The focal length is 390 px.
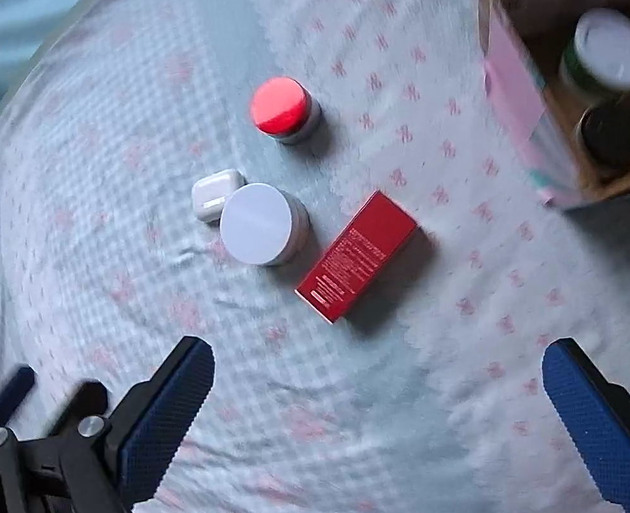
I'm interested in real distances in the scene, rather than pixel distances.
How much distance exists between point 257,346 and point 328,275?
115 millimetres

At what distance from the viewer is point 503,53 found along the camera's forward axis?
0.218 m

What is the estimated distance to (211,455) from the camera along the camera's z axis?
1.248 ft

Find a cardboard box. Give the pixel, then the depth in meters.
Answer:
[515, 76], 0.214 meters

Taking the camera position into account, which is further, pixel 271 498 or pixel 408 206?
pixel 271 498

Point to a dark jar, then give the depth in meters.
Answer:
[609,131], 0.211 meters

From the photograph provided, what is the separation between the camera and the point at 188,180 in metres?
0.395

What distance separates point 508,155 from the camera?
28.6cm

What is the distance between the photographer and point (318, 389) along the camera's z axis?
1.122ft

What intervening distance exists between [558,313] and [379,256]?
156 millimetres

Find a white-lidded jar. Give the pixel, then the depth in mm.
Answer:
(608, 50), 201 mm

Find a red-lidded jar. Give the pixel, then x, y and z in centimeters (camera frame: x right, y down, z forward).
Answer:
[284, 111], at (-2.8, -12.3, 31.7)

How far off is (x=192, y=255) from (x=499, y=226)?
0.296 meters

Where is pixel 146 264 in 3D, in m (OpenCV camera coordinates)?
(-0.192, 0.011, 0.412)

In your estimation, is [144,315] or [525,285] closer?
[525,285]

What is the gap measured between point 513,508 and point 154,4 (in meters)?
0.729

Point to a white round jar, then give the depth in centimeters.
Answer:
(262,223), 32.1 centimeters

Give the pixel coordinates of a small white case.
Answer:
(214, 195)

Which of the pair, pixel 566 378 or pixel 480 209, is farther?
pixel 480 209

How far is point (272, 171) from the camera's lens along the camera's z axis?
1.189 feet

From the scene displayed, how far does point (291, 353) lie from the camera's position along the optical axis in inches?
13.86

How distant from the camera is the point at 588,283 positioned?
25.9cm

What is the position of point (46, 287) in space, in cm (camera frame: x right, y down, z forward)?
(-41.4, 5.3, 49.0)
